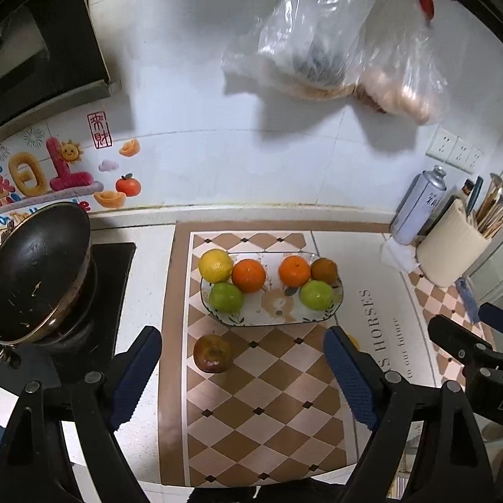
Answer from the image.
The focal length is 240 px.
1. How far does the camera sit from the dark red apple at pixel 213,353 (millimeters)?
330
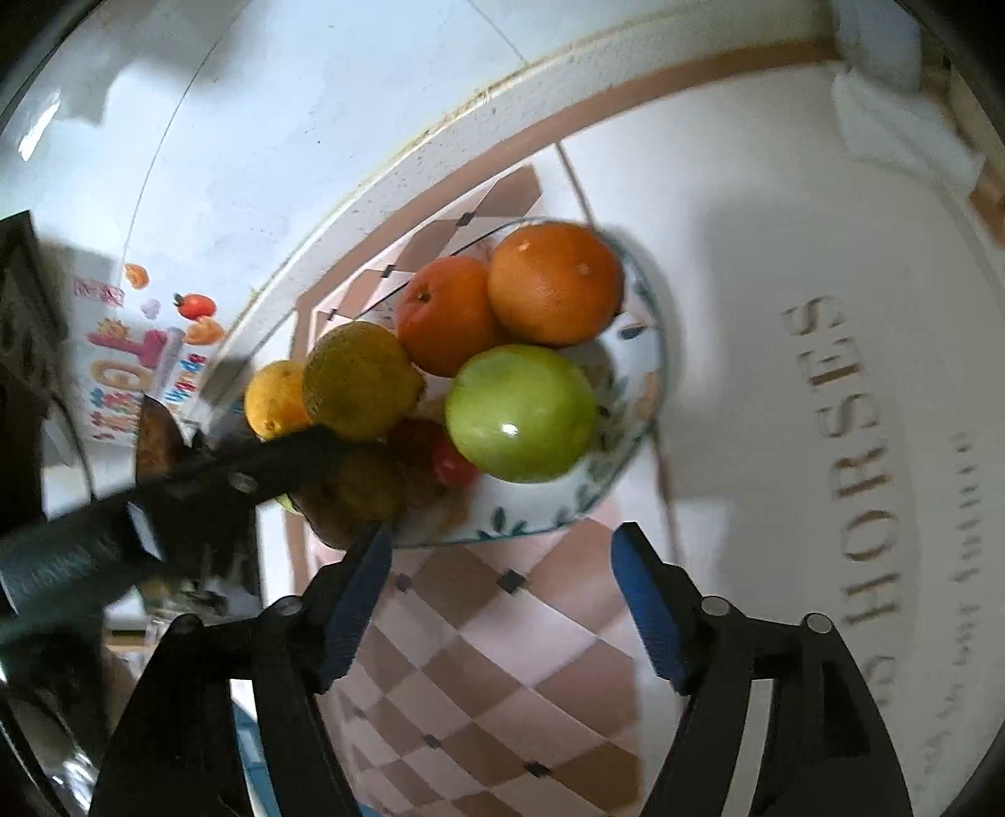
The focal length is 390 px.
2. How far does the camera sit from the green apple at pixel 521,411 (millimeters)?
133
